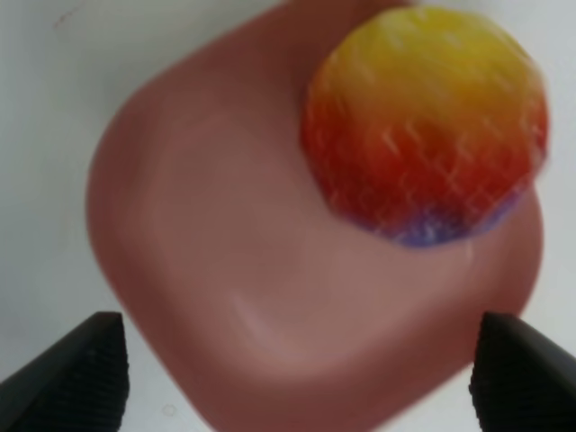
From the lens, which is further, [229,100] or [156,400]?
[156,400]

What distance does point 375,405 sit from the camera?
218mm

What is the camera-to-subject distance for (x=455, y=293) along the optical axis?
8.16 inches

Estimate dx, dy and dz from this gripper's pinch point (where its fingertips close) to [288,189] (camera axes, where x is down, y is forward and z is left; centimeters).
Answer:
(-3.9, 7.3, 0.3)

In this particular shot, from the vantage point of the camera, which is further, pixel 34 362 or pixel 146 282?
pixel 146 282

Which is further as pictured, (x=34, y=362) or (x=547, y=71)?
(x=547, y=71)

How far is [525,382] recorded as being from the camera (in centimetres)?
9.9

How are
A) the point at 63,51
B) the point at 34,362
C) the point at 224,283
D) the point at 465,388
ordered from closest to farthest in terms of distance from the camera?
the point at 34,362, the point at 63,51, the point at 224,283, the point at 465,388

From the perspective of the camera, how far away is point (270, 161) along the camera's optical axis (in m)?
0.190

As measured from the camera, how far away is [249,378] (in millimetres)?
209

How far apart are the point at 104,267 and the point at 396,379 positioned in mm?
118

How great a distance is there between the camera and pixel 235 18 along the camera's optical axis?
178 mm

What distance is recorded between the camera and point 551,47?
0.624ft

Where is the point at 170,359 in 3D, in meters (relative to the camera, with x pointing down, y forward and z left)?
(0.054, 0.206, 0.045)

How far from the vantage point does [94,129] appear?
185 mm

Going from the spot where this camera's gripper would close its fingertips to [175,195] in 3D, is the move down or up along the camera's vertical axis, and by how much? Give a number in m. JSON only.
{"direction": "up", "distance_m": 0.037}

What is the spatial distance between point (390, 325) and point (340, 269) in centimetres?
3.0

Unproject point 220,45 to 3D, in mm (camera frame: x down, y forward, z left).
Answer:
(-56, 180, 23)

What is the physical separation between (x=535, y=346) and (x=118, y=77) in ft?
0.482

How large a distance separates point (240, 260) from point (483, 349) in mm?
101

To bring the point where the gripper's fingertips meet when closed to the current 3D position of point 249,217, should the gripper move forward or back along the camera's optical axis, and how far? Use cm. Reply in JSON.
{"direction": "forward", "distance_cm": 7.4}

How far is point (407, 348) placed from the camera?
21.2 centimetres

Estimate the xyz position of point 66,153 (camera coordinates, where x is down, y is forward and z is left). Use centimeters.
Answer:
(-2.1, 18.6, 7.5)

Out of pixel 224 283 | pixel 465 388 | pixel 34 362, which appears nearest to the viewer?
pixel 34 362

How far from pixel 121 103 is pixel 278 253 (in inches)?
2.91

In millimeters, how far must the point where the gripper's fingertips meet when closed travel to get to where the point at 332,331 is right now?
90

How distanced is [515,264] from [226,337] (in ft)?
0.365
